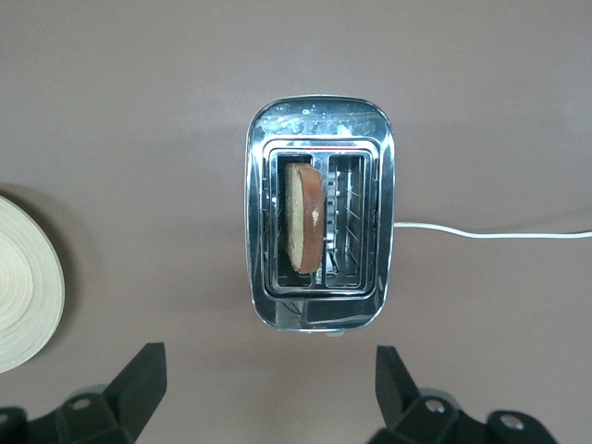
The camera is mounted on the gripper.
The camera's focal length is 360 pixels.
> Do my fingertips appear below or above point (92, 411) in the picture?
Above
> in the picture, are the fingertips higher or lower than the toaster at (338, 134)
Lower
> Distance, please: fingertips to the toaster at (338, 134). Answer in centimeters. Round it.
~25 centimetres
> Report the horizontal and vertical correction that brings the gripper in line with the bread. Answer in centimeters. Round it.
Right by 2 centimetres, up by 7 centimetres
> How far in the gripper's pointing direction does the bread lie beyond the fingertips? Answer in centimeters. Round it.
~16 centimetres
